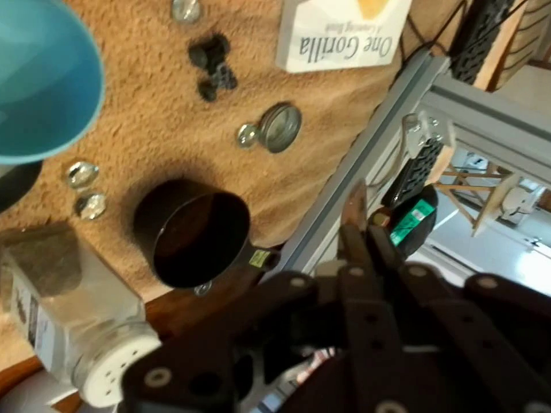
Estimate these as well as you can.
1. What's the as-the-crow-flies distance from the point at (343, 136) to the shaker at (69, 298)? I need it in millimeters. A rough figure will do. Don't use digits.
three hundred twenty-six millimetres
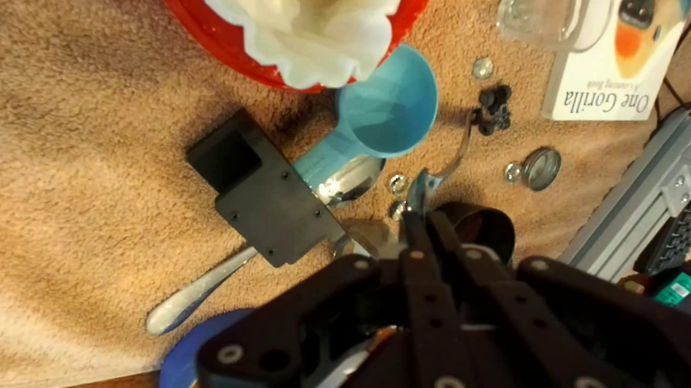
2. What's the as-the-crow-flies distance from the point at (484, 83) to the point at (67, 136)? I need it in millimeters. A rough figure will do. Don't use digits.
two hundred ninety millimetres
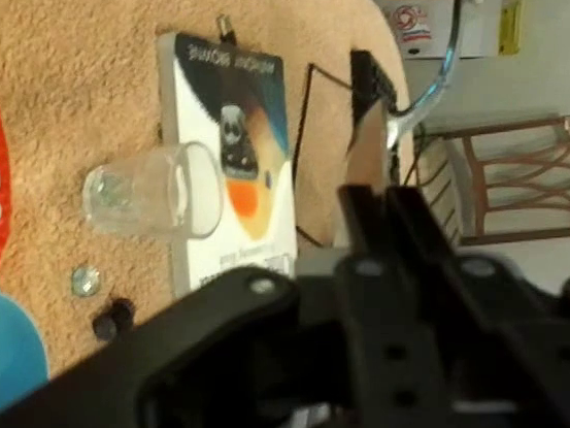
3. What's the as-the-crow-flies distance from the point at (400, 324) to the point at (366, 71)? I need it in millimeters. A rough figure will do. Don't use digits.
seven hundred forty-one millimetres
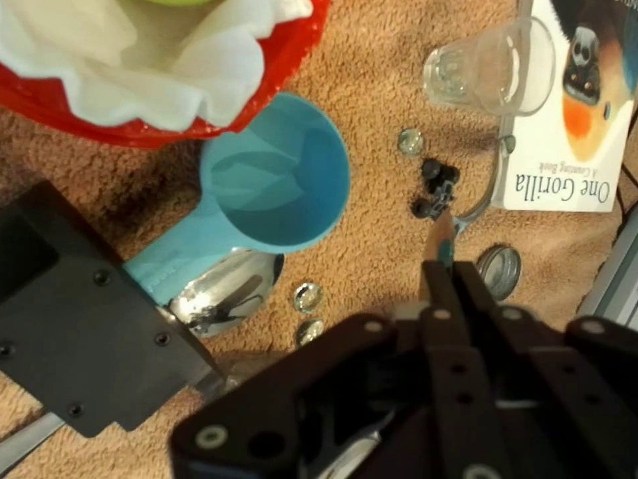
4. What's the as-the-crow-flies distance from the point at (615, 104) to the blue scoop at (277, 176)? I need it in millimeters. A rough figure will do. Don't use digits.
three hundred seventeen millimetres
